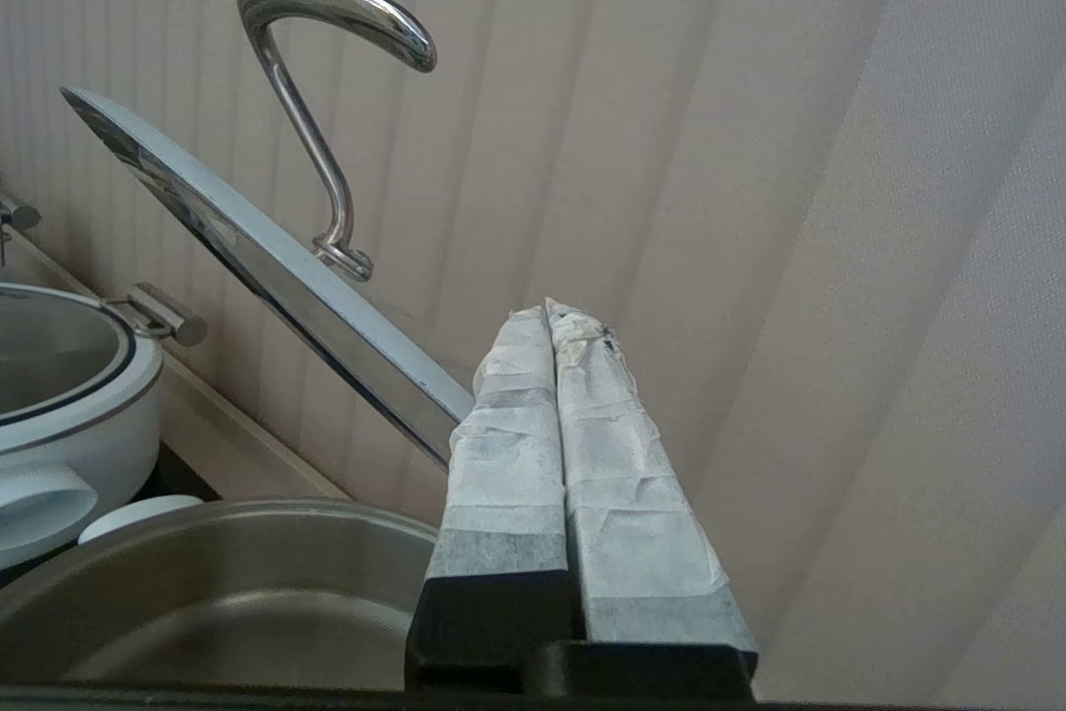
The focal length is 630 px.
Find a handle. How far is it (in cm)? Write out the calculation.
Pixel: (20, 505)
Edges: (8, 469), (32, 542)
Apparent span = sqrt((32 - 8)^2 + (542 - 469)^2) = 77 px
True span: about 5.4 cm
Distance from the camera = focal length * true span / apparent span = 630 * 5.4 / 77 = 44.2 cm
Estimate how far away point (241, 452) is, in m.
0.644
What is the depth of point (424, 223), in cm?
43.8
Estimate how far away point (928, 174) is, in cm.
25.6
